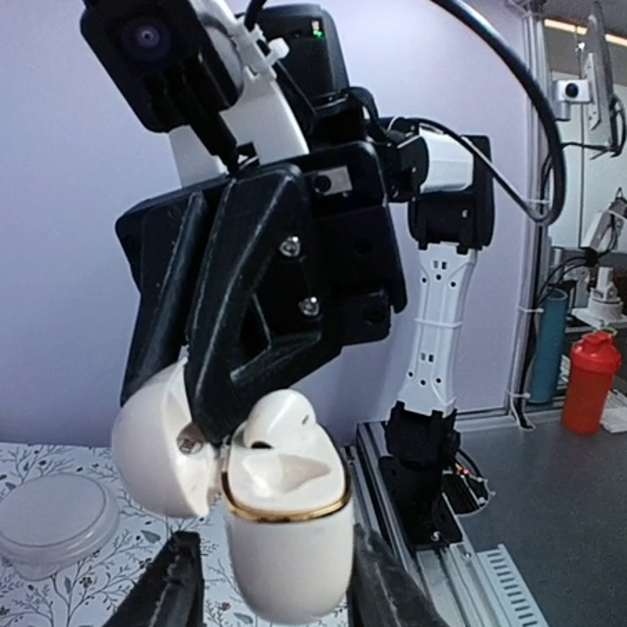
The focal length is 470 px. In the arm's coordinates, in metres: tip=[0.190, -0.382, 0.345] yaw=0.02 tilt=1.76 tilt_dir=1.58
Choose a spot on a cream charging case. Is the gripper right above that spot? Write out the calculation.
Cream charging case: at (279, 475)
Where the gripper would land: (274, 549)
Offset right in the picture ≈ 0.002 m
Offset up in the picture ≈ -0.009 m (measured parallel to the ground, though from here the point appears above the landing spot)
Picture right, in the arm's axes = (cos(yaw), sin(yaw)) = (cos(0.02), sin(0.02)) = (1.000, 0.020)
Picture up, in the arm's axes = (-sin(yaw), cos(yaw)) = (-0.020, 1.000)
Move = offset right × picture right + offset up × picture up = 0.002 × (1.000, 0.020) + (-0.009) × (-0.020, 1.000) = (0.002, -0.009) m
Target = tip + move = (0.190, -0.382) + (0.002, -0.009) = (0.192, -0.391) m
Distance to move = √(0.002² + (-0.009)²) = 0.009 m
Lined up (within 0.02 m)? 0.009 < 0.02, so yes
